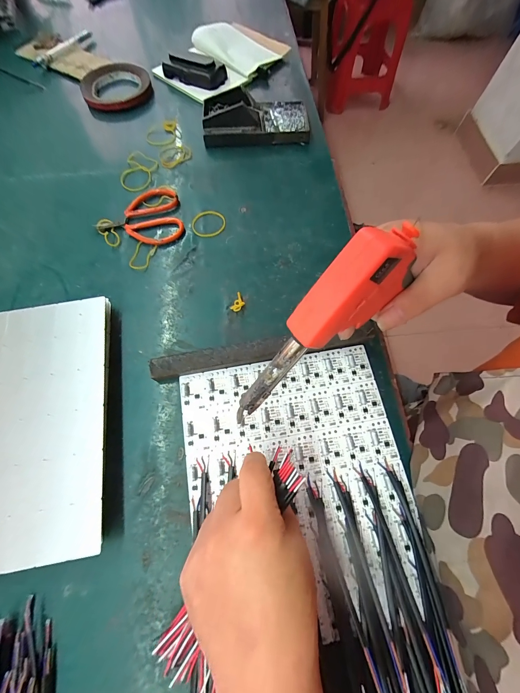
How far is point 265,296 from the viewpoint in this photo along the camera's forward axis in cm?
33.2

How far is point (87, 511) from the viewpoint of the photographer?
0.234m

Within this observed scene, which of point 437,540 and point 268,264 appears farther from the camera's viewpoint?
point 268,264

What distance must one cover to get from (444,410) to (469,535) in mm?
100

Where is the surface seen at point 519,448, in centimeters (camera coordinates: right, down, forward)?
(17.7, 6.9, 18.9)

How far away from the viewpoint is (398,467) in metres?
0.267

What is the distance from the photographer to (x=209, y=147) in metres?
0.426

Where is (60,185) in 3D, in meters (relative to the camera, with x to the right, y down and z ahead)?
(-0.288, -0.233, 0.401)

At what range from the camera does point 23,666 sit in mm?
211

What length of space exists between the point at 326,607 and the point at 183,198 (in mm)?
482

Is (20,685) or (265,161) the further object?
(265,161)

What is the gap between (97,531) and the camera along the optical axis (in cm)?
22.9

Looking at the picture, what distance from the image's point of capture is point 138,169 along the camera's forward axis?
0.410 metres

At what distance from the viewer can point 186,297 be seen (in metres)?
0.334

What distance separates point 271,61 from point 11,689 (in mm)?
854

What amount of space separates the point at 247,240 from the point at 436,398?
0.286 meters

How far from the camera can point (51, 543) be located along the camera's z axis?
0.740 ft

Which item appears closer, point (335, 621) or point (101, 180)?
point (335, 621)

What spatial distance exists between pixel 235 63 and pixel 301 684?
2.531 feet

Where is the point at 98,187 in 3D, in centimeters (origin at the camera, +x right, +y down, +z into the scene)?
(-23.1, -22.7, 39.8)

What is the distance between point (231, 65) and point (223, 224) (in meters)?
0.369
